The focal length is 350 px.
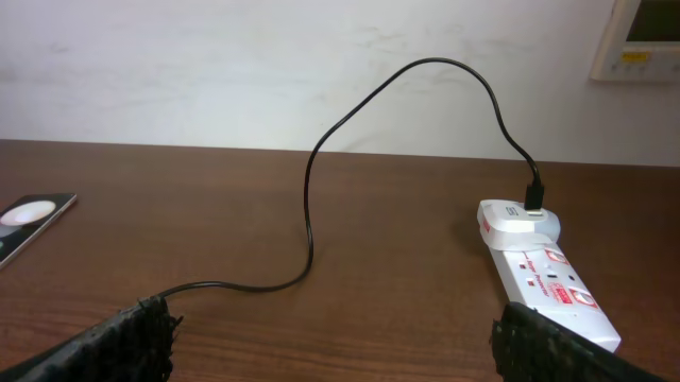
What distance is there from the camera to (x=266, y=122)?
24.02 inches

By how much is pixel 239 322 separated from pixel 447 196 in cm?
32.3

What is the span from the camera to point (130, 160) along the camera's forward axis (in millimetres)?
600

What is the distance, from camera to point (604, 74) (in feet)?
1.65

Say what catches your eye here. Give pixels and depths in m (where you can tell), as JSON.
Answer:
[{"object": "wall panel", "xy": [643, 37], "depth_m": 0.474}, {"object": "cable", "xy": [306, 198]}]

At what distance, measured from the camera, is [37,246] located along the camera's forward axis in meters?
0.39

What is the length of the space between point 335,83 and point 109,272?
16.05 inches

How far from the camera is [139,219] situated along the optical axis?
0.44 meters

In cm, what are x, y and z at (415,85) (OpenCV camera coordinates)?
(12.7, -16.9, 55.4)

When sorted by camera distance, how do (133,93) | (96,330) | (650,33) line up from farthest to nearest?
(133,93) → (650,33) → (96,330)

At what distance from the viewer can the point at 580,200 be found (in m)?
0.48

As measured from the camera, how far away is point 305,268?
0.36 m

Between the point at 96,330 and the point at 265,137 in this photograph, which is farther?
the point at 265,137

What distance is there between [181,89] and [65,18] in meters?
0.21

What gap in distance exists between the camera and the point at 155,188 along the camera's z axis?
0.51 metres

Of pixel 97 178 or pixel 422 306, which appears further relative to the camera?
pixel 97 178

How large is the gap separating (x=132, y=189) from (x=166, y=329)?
490mm

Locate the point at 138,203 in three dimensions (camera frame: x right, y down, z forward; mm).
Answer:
(-275, 18, 475)
